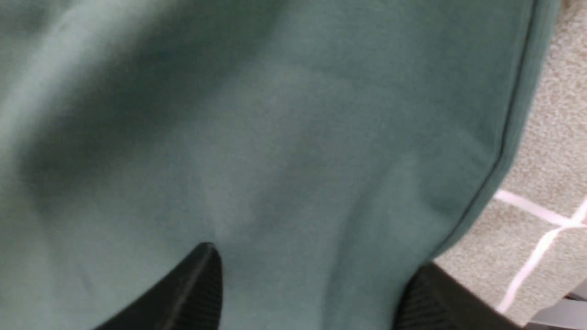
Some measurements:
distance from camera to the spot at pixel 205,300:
100mm.
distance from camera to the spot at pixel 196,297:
93mm.
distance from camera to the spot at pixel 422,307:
91mm.
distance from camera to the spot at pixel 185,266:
98mm.
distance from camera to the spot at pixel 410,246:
119mm.
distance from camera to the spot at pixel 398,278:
108mm.
